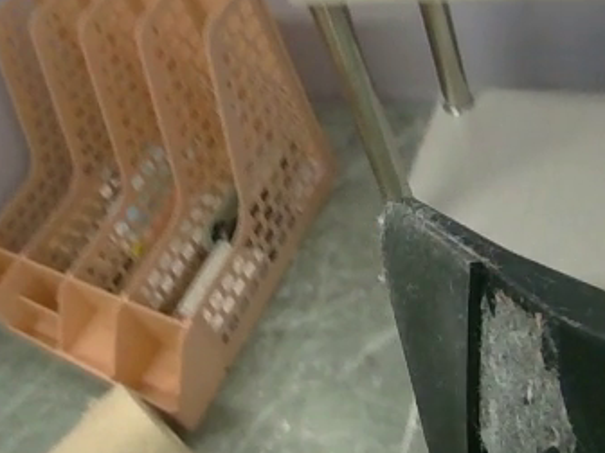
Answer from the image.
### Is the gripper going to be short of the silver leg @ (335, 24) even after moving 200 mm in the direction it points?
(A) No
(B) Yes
(B) Yes

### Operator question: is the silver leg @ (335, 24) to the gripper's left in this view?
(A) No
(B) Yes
(A) No

